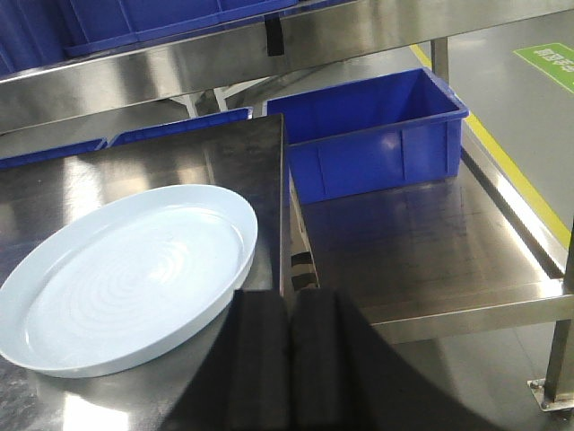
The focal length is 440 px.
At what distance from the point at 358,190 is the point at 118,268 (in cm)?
89.6

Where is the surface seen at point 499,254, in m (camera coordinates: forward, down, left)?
(0.864, 0.104, -0.407)

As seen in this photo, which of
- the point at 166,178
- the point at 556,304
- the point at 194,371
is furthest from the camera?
the point at 556,304

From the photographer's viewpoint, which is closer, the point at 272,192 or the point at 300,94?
the point at 272,192

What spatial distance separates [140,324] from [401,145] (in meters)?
0.90

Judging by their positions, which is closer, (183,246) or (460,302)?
(183,246)

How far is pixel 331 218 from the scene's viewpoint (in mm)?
1124

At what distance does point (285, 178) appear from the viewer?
41.9 centimetres

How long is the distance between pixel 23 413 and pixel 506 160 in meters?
1.96

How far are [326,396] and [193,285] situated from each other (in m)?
0.23

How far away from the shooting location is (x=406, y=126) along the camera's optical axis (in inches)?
41.07

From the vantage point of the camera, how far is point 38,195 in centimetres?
49.9

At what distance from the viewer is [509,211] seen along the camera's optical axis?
96.2 centimetres

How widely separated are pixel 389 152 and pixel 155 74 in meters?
0.70

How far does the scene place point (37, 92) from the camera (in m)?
0.53

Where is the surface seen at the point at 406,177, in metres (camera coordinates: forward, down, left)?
(1.141, -0.060, -0.305)

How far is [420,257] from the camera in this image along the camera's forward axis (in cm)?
91.2

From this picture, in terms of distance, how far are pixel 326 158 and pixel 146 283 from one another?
2.728 ft

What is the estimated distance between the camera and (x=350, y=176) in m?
1.14

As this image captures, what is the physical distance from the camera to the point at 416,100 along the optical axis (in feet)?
4.26

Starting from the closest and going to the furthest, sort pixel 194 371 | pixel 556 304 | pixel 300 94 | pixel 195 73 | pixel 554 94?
pixel 194 371, pixel 195 73, pixel 556 304, pixel 300 94, pixel 554 94

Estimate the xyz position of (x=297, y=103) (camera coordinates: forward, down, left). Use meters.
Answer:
(1.303, -0.284, -0.029)

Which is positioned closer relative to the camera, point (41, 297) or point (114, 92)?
point (41, 297)
